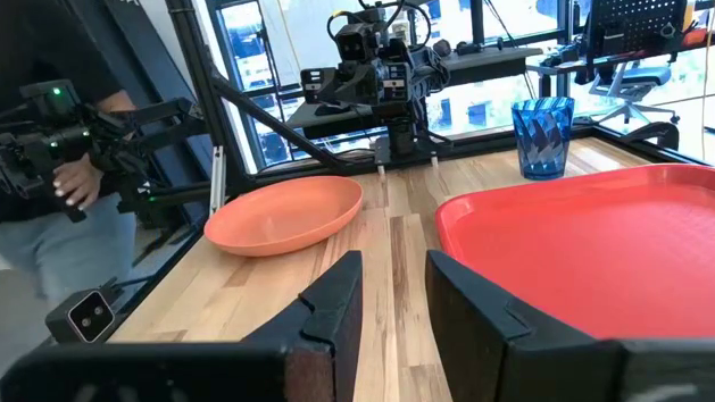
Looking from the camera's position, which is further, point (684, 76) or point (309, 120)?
point (684, 76)

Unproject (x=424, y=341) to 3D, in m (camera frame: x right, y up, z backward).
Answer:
(0.059, -0.123, -0.320)

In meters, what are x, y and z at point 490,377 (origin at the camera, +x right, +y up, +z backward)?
(0.024, -0.032, -0.065)

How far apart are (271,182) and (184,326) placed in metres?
0.431

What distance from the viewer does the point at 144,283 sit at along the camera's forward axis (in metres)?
0.508

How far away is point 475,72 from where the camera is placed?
107.5 centimetres

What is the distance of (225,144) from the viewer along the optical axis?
0.750 m

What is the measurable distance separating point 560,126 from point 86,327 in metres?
0.649

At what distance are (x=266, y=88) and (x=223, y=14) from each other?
715 mm

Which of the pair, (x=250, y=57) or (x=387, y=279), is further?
(x=250, y=57)

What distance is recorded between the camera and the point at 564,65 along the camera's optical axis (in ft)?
7.453

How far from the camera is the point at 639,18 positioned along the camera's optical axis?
1987 millimetres

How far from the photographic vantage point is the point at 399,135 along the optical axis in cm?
73.9

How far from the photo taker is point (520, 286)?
353 millimetres

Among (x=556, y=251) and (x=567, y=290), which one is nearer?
(x=567, y=290)

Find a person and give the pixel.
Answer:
(79, 181)

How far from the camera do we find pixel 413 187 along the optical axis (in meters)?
0.646

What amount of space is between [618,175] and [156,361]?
598mm
